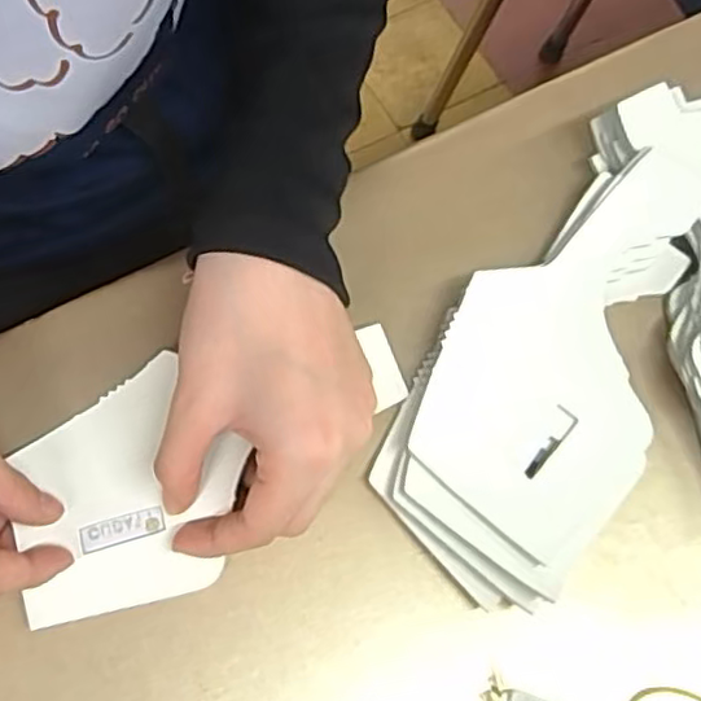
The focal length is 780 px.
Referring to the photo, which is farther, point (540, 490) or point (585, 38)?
point (585, 38)

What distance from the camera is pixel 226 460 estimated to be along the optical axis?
0.304m

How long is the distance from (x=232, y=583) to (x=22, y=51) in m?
0.220

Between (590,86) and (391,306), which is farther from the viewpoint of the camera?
(590,86)

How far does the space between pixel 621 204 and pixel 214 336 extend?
0.206 meters

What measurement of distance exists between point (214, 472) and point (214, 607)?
53mm

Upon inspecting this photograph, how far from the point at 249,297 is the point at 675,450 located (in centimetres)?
19.9

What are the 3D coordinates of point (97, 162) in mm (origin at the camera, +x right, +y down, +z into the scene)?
(-125, -92, 369)

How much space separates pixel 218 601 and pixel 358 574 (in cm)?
5.8

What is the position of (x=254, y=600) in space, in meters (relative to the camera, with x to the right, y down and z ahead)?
(-0.039, 0.100, 0.303)

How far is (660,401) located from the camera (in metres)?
0.359

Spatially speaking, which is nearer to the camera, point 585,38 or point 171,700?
point 171,700

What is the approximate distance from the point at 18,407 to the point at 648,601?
26.8 cm

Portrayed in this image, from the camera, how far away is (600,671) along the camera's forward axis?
31.5cm

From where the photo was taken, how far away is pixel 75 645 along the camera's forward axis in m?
0.284

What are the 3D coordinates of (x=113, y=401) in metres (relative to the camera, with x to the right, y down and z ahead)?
(-0.102, 0.022, 0.318)

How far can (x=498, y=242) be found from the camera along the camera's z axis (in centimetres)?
38.2

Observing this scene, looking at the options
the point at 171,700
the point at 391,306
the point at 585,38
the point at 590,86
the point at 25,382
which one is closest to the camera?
the point at 171,700

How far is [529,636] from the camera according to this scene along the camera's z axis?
1.033 feet

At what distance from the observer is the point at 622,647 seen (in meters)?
0.320

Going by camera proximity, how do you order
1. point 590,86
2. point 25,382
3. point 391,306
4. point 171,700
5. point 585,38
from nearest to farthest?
point 171,700 < point 25,382 < point 391,306 < point 590,86 < point 585,38

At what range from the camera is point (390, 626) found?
31.1 centimetres

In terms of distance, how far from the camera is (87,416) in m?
0.314
